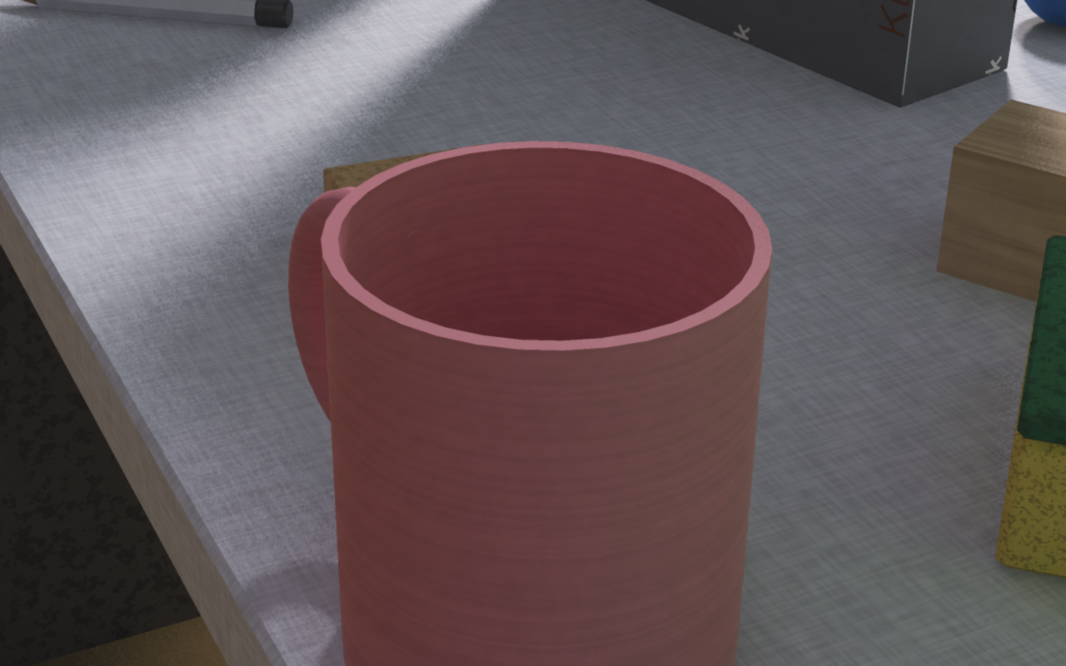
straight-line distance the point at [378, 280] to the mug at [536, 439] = 2.6 inches.
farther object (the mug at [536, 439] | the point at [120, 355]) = The point at [120, 355].
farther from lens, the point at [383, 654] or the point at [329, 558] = The point at [329, 558].
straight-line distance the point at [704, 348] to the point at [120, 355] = 8.2 inches.
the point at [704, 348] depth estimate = 12.1 inches.
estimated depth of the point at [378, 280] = 14.0 inches.
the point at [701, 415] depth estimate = 12.4 inches.
